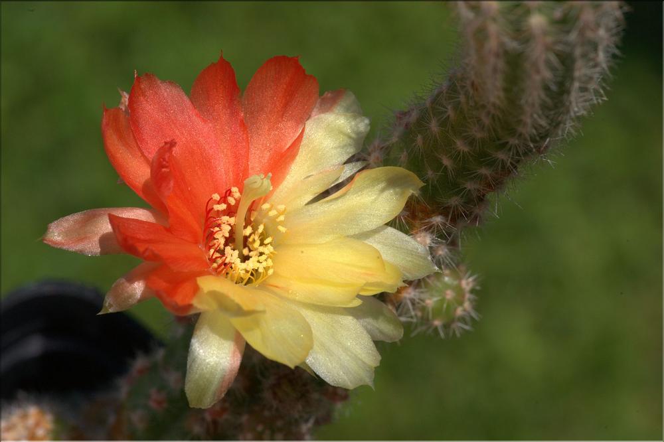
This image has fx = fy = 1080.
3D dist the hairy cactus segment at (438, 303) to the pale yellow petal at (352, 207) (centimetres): 4
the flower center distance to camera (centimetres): 18
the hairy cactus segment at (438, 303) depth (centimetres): 20
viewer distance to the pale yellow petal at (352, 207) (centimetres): 17
